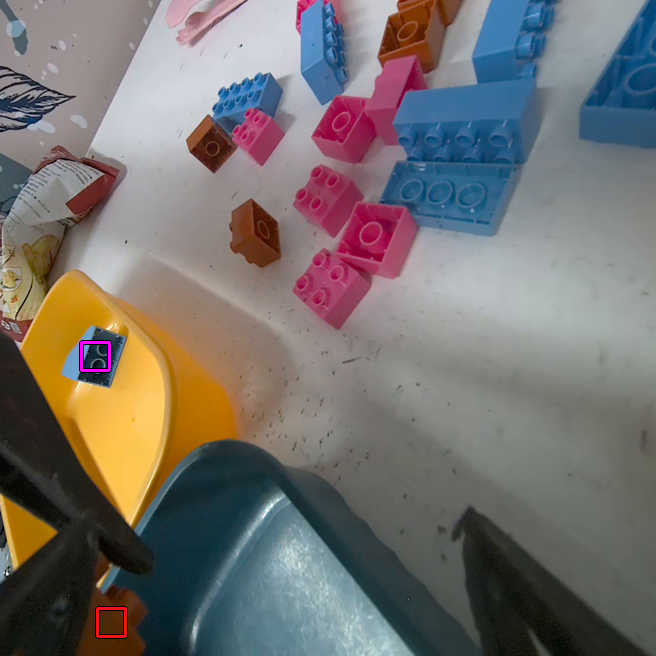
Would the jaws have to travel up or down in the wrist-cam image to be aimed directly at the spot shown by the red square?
Down

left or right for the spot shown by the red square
Left

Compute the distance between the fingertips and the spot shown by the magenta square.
Around 29.7 centimetres

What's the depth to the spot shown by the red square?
Around 9.5 centimetres

